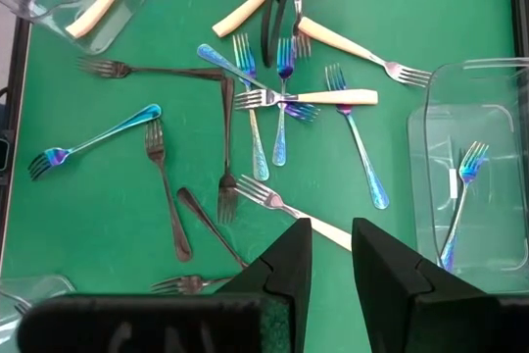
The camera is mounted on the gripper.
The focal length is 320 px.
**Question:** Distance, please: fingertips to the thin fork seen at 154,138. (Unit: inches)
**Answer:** 16.2

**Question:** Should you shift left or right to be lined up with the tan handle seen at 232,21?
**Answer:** left

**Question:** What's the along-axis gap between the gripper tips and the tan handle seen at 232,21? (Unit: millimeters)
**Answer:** 419

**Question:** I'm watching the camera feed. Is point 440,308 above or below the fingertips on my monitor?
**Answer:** below

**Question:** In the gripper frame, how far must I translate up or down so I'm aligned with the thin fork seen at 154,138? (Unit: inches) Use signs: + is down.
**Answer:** 2.0

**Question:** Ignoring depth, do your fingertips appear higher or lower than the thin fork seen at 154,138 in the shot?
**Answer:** lower

